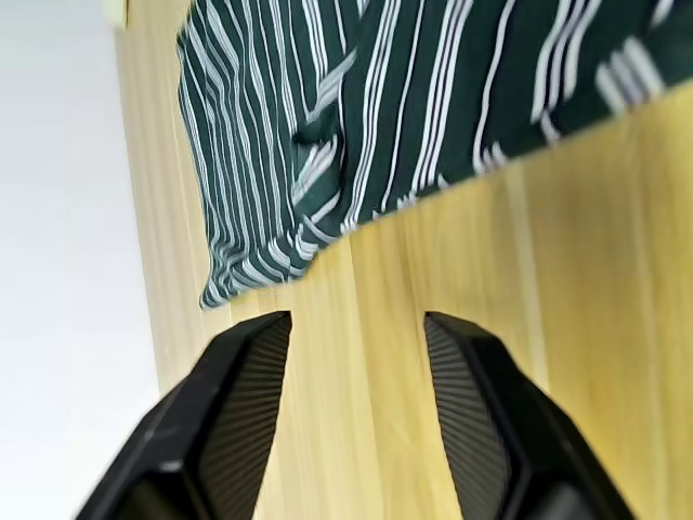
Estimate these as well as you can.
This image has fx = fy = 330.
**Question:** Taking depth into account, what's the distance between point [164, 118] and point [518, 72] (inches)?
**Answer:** ~18.9 in

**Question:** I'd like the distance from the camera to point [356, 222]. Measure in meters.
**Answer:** ~0.177 m

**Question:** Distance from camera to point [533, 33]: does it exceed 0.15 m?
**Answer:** no

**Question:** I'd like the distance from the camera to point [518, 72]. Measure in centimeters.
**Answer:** ~11.2 cm

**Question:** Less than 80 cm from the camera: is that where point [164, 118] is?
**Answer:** yes

